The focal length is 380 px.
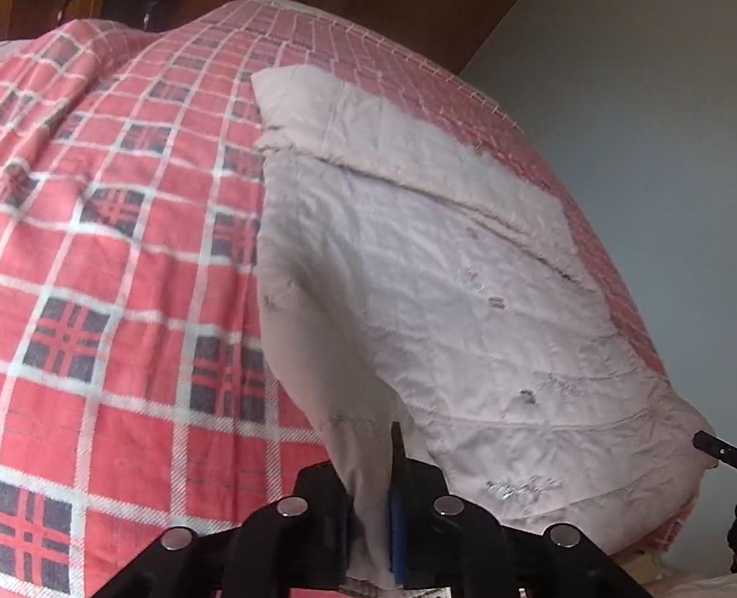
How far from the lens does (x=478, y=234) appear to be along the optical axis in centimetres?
40.6

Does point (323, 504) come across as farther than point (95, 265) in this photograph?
No

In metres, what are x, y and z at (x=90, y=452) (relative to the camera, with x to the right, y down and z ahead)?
(-0.126, 0.065, 0.126)

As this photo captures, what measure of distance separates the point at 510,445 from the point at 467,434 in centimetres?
3.7

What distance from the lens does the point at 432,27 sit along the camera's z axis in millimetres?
2347

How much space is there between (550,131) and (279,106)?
181.7 cm

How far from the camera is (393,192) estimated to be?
35.4 centimetres

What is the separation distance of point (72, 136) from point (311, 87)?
9.82 inches

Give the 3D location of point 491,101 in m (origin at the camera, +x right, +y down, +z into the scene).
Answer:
(0.439, -0.728, 1.192)

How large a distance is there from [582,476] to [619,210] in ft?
4.627

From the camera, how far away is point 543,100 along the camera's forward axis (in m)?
1.743

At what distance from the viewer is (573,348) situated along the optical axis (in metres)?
0.351

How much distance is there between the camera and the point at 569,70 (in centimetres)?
157.3

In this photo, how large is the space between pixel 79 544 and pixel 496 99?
268.7 centimetres

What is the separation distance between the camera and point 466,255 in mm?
346

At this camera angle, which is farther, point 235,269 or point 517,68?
point 517,68

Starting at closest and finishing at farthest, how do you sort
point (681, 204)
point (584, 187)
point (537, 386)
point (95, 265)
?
point (95, 265), point (537, 386), point (681, 204), point (584, 187)

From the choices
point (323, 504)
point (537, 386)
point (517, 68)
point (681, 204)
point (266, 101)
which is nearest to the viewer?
point (323, 504)

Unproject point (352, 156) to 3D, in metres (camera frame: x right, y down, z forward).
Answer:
(-0.015, -0.131, 0.330)

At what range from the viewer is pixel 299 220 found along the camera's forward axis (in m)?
0.254

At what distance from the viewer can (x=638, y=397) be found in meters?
0.357

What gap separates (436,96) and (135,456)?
901 millimetres

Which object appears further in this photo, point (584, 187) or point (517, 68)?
point (517, 68)
